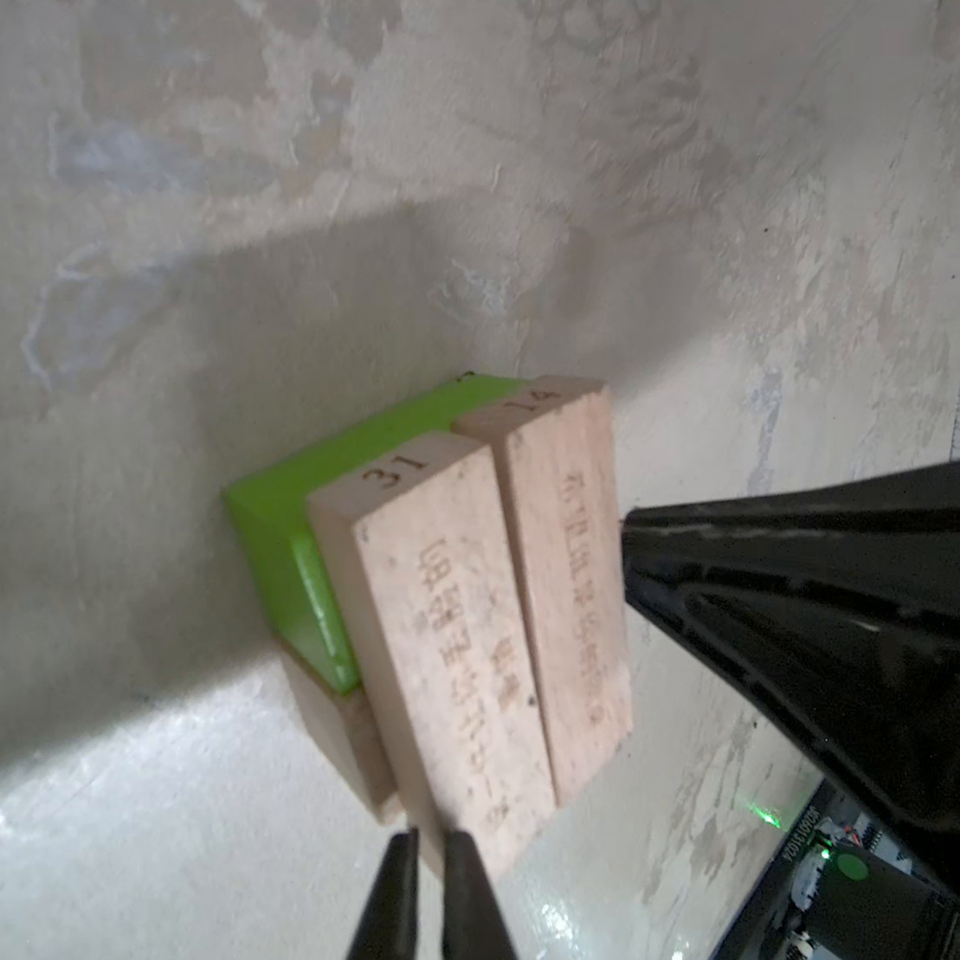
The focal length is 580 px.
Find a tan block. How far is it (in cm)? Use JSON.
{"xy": [411, 527], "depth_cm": 8.0}
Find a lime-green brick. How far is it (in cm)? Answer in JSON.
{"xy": [279, 538], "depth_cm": 9.1}
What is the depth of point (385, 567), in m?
0.079
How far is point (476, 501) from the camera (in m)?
0.086
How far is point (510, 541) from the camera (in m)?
0.095
